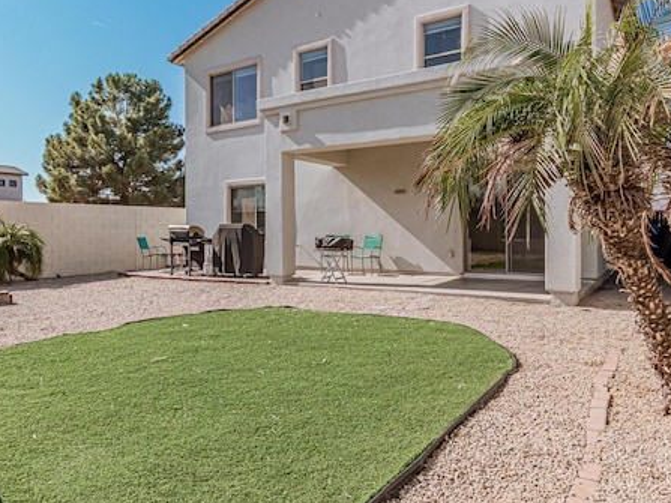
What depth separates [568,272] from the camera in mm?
9629

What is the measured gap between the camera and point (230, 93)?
1663 cm

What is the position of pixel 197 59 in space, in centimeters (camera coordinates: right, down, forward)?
(-489, -681, 1723)

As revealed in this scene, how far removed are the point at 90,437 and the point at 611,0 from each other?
1546cm

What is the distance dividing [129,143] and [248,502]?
109 feet

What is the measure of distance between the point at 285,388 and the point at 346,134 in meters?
7.79

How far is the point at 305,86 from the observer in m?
15.1

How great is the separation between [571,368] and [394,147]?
32.9 feet

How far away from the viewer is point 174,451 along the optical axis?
372 centimetres

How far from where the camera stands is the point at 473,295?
35.5 feet

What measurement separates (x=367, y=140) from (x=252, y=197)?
19.4 ft

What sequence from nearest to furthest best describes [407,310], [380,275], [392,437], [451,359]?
[392,437] → [451,359] → [407,310] → [380,275]

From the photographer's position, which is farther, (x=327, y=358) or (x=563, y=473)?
(x=327, y=358)

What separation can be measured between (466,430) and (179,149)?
111ft

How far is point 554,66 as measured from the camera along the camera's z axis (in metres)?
4.78

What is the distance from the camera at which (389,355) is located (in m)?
6.48

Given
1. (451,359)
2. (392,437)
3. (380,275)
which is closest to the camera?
(392,437)

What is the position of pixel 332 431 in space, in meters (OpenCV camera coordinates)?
(-0.03, 1.45, 4.10)

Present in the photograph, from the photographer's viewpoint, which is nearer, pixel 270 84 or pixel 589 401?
pixel 589 401

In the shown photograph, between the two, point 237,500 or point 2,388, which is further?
point 2,388

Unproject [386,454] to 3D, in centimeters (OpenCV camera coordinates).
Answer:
(37, 147, 370)

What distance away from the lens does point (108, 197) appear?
107 feet

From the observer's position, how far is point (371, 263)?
15.5m
